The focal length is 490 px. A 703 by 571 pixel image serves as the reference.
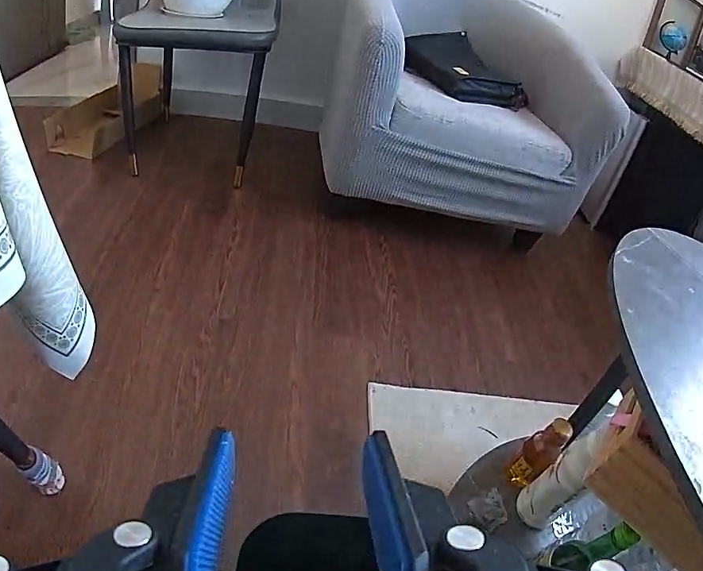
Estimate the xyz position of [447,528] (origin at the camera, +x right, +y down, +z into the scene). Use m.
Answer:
(0.019, 0.045, 0.082)

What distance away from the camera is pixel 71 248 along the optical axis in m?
0.97

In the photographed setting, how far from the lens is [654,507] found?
34.3 centimetres

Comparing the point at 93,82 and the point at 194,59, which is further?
the point at 93,82

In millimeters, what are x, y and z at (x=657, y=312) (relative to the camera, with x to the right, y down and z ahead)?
(238, 16, 325)

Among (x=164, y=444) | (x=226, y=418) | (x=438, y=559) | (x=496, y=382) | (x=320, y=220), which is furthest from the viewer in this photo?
(x=320, y=220)

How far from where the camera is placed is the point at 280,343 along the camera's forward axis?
2.988 ft

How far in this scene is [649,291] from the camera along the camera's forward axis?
34.5 centimetres

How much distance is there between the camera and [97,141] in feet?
4.13

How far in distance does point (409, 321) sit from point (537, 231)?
1.725 feet

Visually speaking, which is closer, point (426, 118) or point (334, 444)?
point (334, 444)

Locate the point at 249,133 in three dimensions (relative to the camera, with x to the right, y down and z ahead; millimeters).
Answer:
(-260, -400, 1215)

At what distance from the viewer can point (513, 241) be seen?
142.9 cm

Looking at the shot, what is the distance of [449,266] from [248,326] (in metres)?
0.56

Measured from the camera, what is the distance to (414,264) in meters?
1.21

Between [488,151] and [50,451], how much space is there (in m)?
1.07

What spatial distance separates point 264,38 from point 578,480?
1.10 m

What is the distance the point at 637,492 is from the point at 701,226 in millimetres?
1738

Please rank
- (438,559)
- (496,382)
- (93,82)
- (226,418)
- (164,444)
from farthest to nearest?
(93,82) → (496,382) → (226,418) → (164,444) → (438,559)

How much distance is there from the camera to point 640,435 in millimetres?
355

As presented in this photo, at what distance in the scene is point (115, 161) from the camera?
1288 mm

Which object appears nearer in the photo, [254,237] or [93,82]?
[254,237]

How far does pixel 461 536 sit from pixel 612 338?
131.7 centimetres
